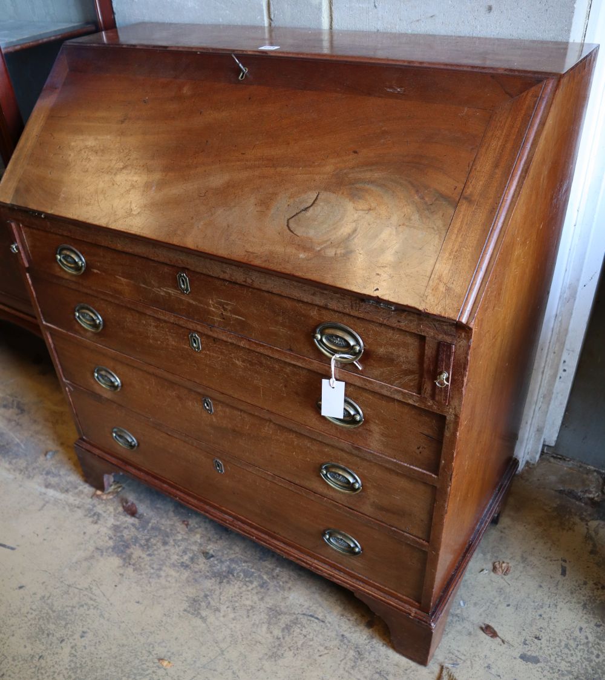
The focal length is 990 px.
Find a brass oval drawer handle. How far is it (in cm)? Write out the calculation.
Pixel: (339, 342)
Edge pixels: (314, 330), (362, 353)
Size in pixels = √((362 − 314)² + (353 − 330)²) = 53 px
True size ≈ 8.5 cm
Depth = focal length × true size / size in pixels = 990 × 8.5 / 53 = 158.8 cm
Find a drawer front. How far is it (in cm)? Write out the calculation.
Pixel: (249, 376)
Edge pixels: (39, 298), (440, 448)
Size in pixels = √((440 − 39)² + (448 − 298)²) = 428 px
True size ≈ 76.5 cm
Depth = focal length × true size / size in pixels = 990 × 76.5 / 428 = 177.0 cm
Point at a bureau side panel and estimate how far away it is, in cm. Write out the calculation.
Pixel: (510, 327)
Edge pixels: (433, 604), (588, 58)
Size in pixels = √((588 − 433)² + (604 − 58)²) = 568 px
True size ≈ 96.4 cm
Depth = focal length × true size / size in pixels = 990 × 96.4 / 568 = 168.0 cm
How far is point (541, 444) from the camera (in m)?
2.315
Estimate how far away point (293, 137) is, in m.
1.620
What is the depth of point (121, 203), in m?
1.742
